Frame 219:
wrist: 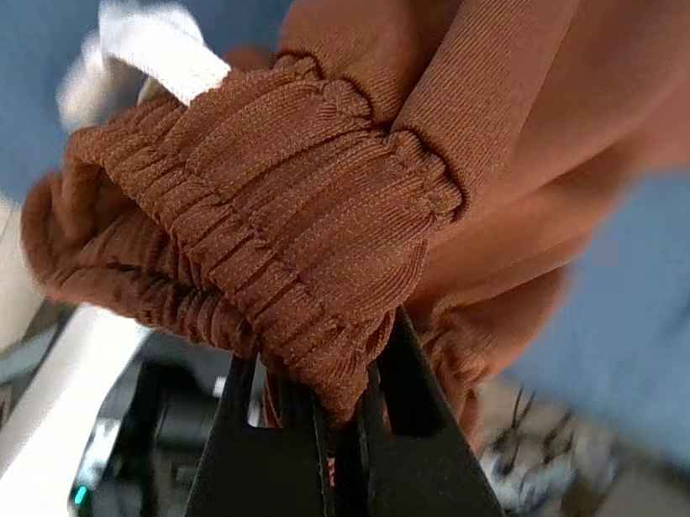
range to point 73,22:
22.2 centimetres
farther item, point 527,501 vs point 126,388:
point 527,501
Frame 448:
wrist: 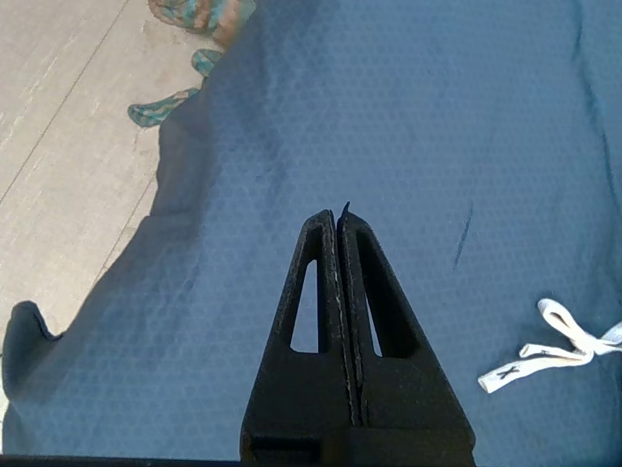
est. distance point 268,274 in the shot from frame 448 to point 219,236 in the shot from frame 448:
3.6 centimetres
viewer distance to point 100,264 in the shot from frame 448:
74.9 centimetres
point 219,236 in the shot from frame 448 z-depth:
24.1 centimetres
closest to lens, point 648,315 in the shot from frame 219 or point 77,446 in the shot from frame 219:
point 648,315 in the shot from frame 219
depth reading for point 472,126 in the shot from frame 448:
29.5 centimetres
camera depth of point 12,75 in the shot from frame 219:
22.4 centimetres
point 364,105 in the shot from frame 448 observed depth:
26.8 centimetres
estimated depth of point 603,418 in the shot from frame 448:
31.7 centimetres
